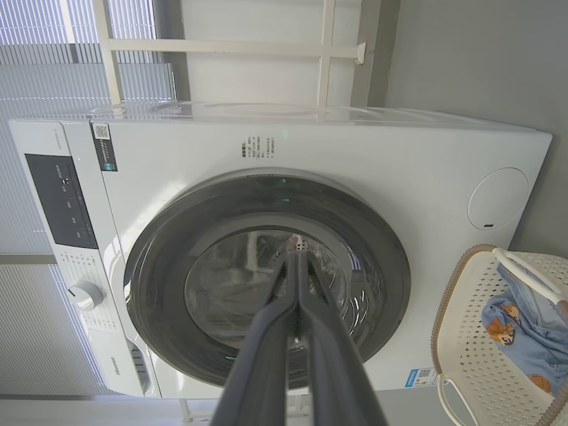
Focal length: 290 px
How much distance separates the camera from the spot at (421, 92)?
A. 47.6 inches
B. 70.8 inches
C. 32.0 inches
C
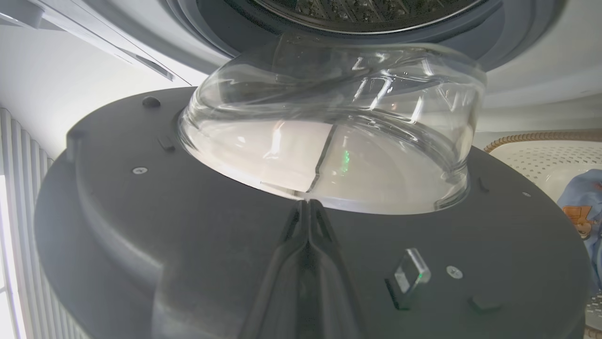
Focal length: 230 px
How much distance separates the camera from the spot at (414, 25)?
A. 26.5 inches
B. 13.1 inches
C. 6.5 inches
B
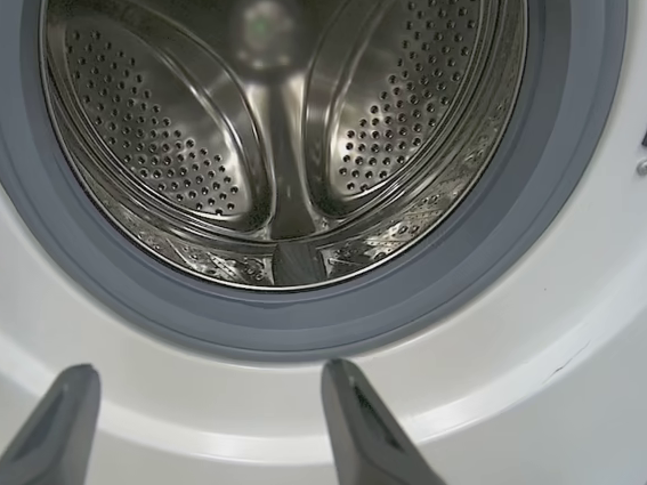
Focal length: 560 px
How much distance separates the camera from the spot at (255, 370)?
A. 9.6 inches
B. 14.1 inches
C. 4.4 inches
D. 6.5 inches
B
